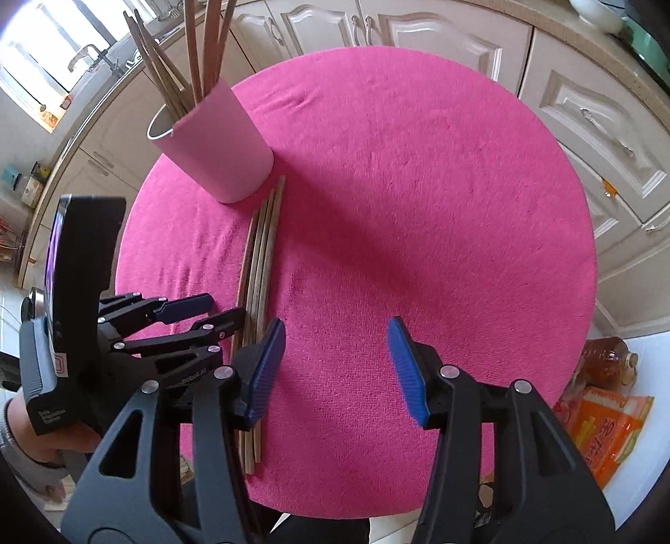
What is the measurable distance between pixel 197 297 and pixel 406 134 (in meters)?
0.24

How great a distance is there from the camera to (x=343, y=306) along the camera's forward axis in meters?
0.18

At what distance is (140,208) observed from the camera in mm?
296

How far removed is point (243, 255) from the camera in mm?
217

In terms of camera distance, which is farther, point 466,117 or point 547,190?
point 466,117

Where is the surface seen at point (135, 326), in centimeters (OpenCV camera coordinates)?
(-15.1, 5.1, 14.4)

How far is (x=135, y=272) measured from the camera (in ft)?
0.84

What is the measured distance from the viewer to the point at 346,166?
0.726 ft

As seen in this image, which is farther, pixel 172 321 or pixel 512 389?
pixel 172 321

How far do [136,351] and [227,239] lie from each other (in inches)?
5.58

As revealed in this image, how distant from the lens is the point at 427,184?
7.74 inches

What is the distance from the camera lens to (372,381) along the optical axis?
159 millimetres

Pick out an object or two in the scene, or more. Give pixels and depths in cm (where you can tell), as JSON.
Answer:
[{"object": "cup", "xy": [218, 142], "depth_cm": 17.7}, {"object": "orange packet", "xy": [603, 431]}, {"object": "loose chopsticks", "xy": [262, 260], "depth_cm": 20.6}, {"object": "mat", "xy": [419, 209], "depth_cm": 19.1}]

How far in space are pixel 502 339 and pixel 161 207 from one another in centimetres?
38.9

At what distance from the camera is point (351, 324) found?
0.18 m

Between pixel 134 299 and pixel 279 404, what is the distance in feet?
0.47

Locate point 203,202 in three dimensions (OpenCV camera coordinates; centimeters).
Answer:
(-14.9, -6.2, 25.5)

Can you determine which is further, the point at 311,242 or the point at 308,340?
the point at 311,242
